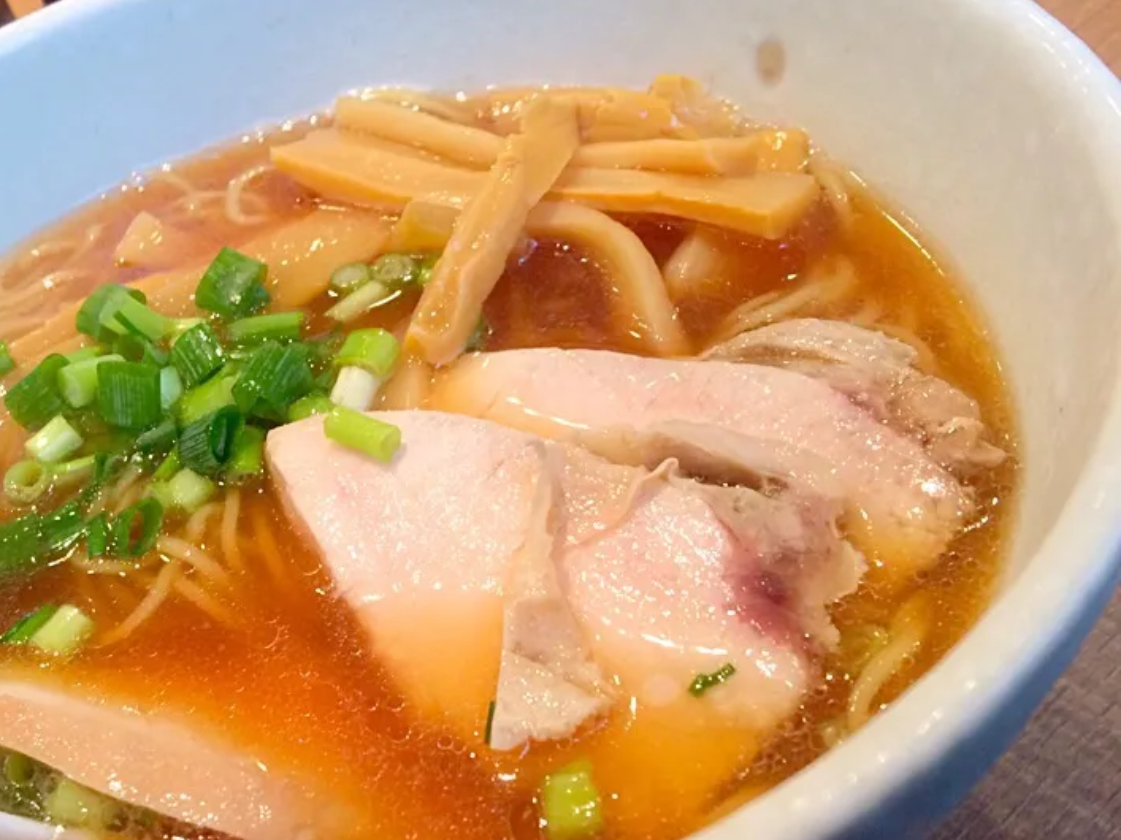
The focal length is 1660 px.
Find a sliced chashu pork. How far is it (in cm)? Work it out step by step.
Location: (571, 596)
Edges: (276, 482), (809, 677)
Apparent size = √((809 - 276)² + (677 - 482)²) = 568 px
Real size ≈ 7.5 cm
Distance = focal length × real size / apparent size = 1660 × 7.5 / 568 = 21.9 cm
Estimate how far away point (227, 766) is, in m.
0.22
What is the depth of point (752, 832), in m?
0.16
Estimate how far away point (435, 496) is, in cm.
23.8
